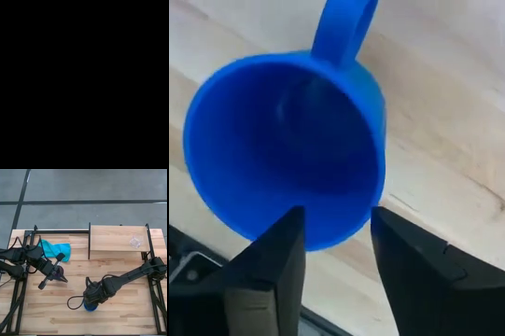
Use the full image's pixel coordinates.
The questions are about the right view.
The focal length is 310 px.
Depth estimate for the handle @ (342, 29), please. [inches] Round it. Format: JSON
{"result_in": 4}
